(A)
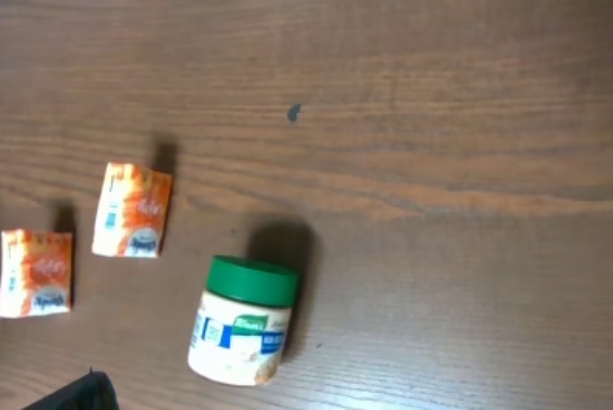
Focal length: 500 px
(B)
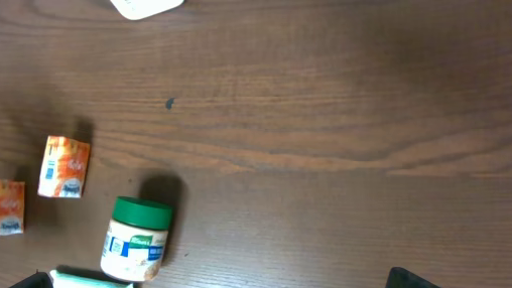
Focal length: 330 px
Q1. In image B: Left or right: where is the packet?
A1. left

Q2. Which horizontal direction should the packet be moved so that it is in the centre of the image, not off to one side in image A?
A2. right

